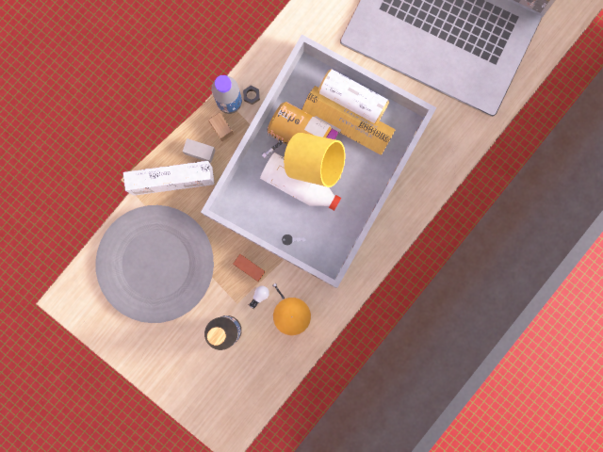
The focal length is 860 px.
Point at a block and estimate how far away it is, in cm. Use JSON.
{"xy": [199, 150], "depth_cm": 170.8}
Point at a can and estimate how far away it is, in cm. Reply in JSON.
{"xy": [353, 96], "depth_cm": 166.5}
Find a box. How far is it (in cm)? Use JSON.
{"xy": [348, 121], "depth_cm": 169.6}
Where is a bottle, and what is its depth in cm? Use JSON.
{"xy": [298, 186], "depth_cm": 167.8}
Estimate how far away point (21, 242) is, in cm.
250.1
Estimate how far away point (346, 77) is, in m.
1.680
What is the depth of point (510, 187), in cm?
243.9
